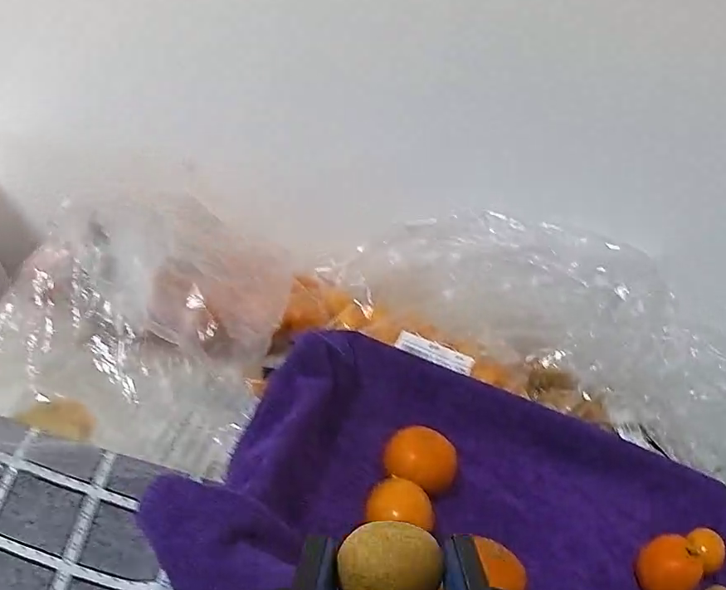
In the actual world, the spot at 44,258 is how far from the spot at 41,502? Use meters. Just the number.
0.152

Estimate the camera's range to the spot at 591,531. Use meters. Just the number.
0.267

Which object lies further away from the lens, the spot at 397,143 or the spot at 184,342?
spot at 397,143

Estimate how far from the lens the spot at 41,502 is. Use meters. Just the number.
0.173

